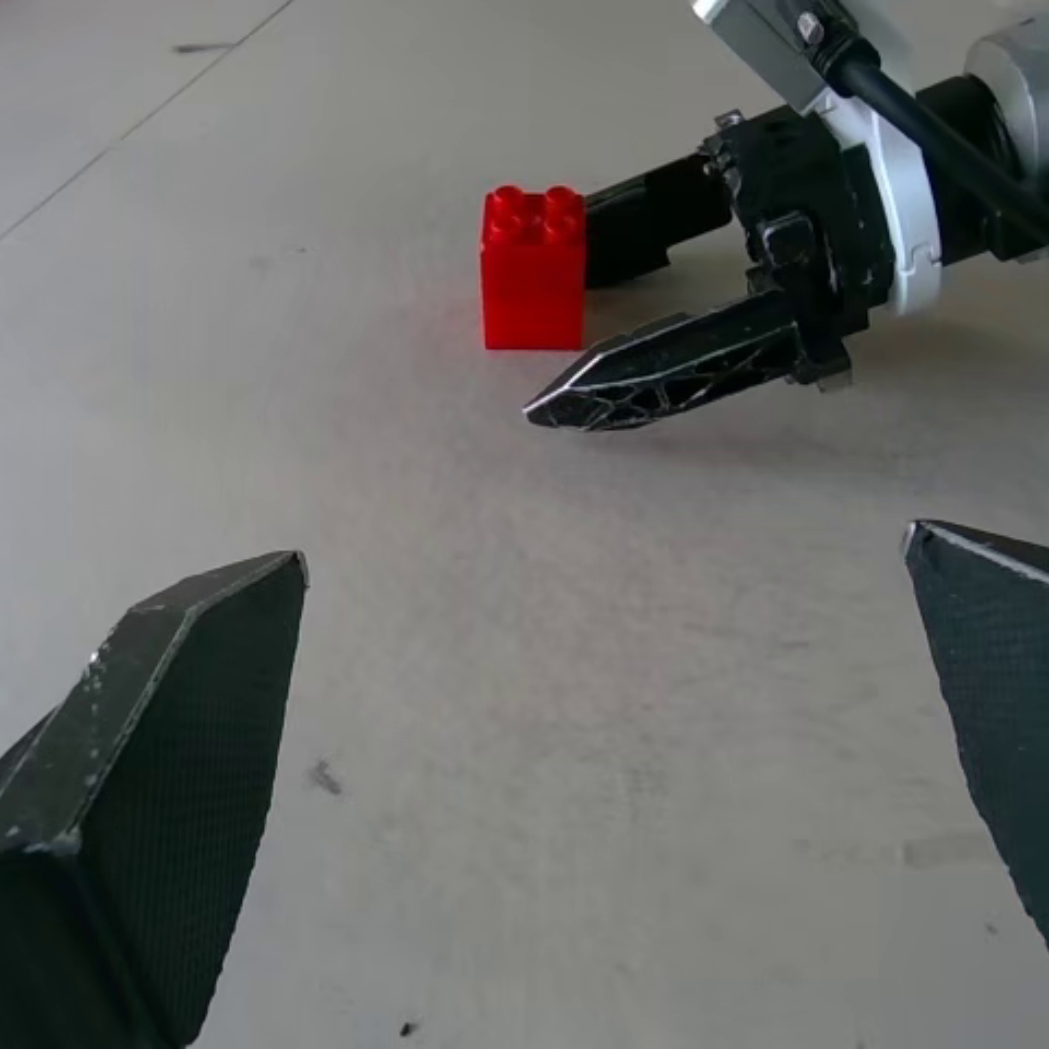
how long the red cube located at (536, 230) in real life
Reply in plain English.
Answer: It's 4.5 cm long.
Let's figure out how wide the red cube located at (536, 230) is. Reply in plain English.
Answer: Probably around 3.0 cm.
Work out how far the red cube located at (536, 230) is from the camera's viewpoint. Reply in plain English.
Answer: Somewhere near 25.1 cm.
